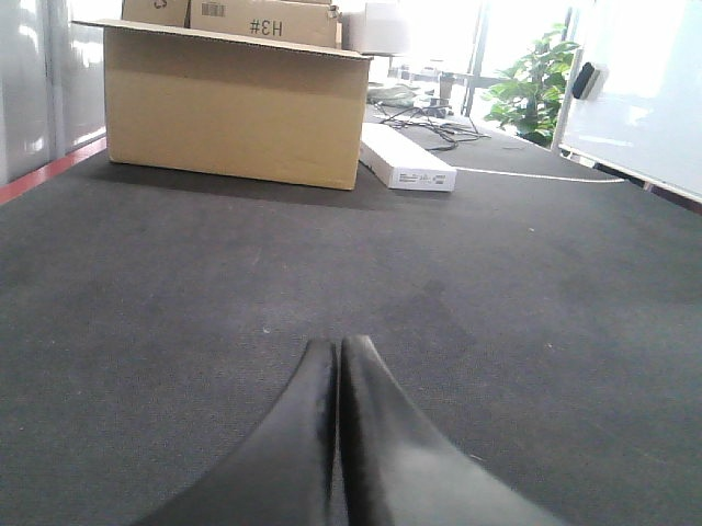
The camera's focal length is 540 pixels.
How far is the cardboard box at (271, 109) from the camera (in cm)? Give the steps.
Physical span ≈ 44.5 cm
Edges: (105, 89), (362, 121)
Span in pixels = √((362 - 105)² + (121 - 89)²) = 259 px
Depth = focal length × physical span / span in pixels = 540 × 44.5 / 259 = 92.8 cm
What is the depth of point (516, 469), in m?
0.366
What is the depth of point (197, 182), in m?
0.940
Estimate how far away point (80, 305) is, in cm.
50.2
